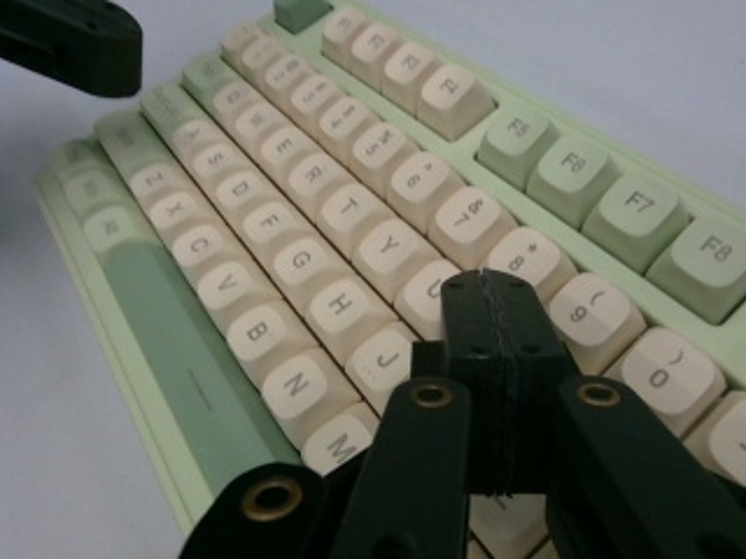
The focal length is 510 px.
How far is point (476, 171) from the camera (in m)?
0.140
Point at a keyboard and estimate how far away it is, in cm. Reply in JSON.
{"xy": [336, 168], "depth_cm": 14.7}
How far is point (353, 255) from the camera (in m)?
0.133
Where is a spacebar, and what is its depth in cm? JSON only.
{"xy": [236, 441], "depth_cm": 11.0}
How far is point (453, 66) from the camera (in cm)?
15.1
